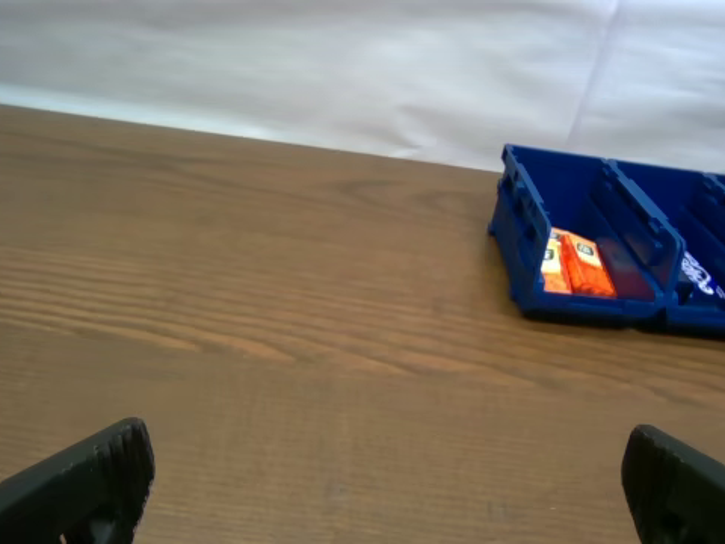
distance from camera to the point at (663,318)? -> That's 14.1 in.
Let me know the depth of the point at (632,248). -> 15.1 in from the camera.
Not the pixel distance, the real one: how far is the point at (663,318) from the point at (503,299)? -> roughly 4.6 in
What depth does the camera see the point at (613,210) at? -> Maybe 16.3 in.
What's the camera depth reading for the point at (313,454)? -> I'd estimate 10.4 in.
